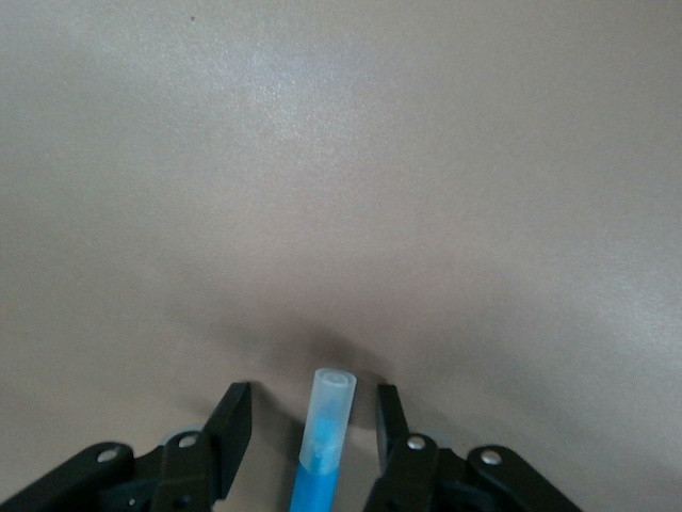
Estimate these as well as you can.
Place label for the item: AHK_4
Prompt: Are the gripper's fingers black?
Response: Yes, they're black.

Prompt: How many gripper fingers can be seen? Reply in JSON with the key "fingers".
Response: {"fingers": 2}

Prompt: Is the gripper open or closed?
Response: It's open.

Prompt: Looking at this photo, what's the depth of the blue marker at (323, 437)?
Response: about 14.7 centimetres

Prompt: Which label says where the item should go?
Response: AHK_4

